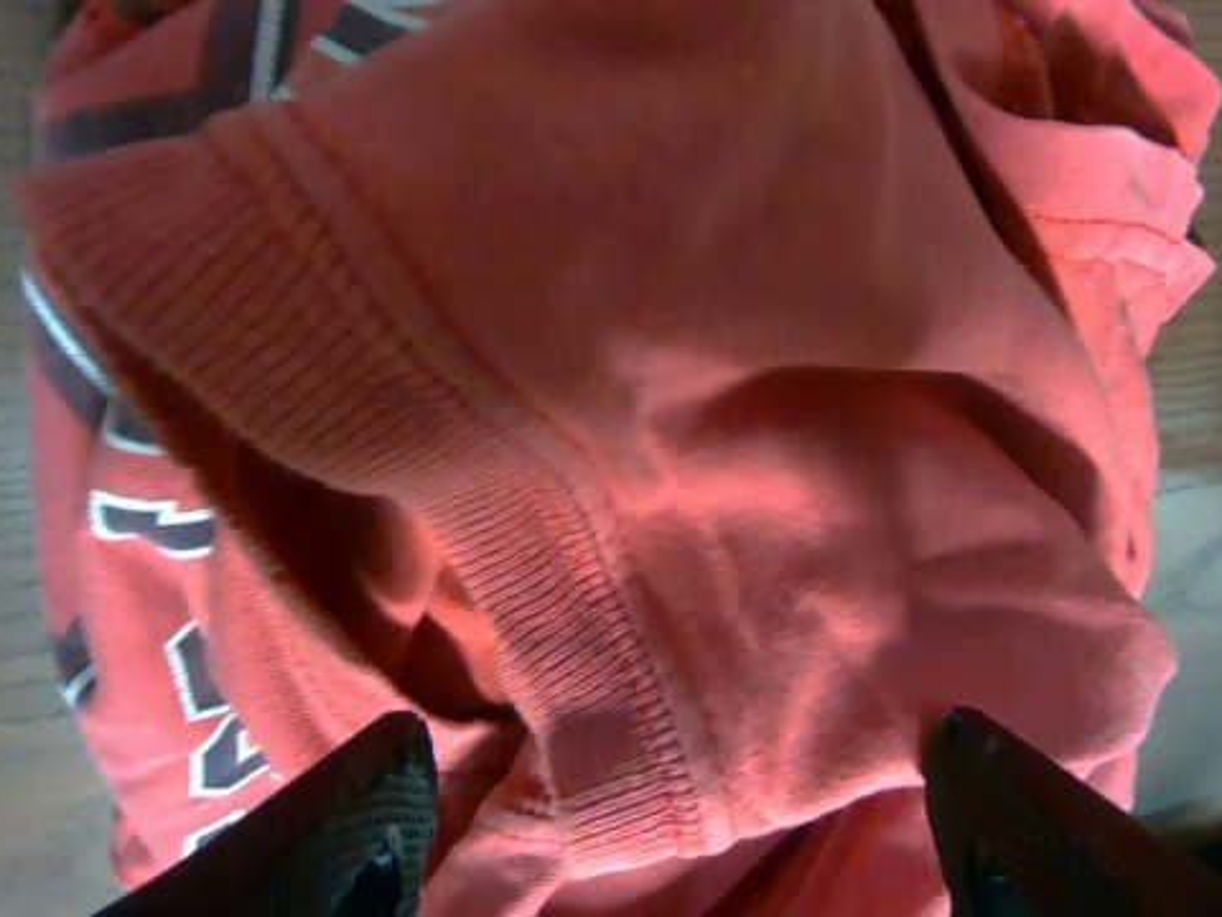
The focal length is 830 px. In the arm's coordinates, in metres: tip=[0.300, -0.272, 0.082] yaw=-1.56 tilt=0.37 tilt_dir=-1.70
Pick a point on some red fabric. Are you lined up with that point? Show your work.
Red fabric: at (617, 342)
Spot straight below the gripper: (674, 753)
Offset right in the picture: about -0.003 m
Offset up in the picture: about 0.049 m
Picture right, in the arm's axes = (cos(yaw), sin(yaw)) = (cos(-1.56), sin(-1.56)) = (0.011, -1.000)
Picture up, in the arm's axes = (-sin(yaw), cos(yaw)) = (1.000, 0.011)
Move = offset right * picture right + offset up * picture up = -0.003 * (0.011, -1.000) + 0.049 * (1.000, 0.011) = (0.049, 0.004) m
New position = tip + move = (0.300, -0.272) + (0.049, 0.004) = (0.349, -0.268) m
Length of the move = sqrt(0.049^2 + 0.004^2) = 0.049 m
Lined up (within 0.02 m)? 0.049 >= 0.02, so no
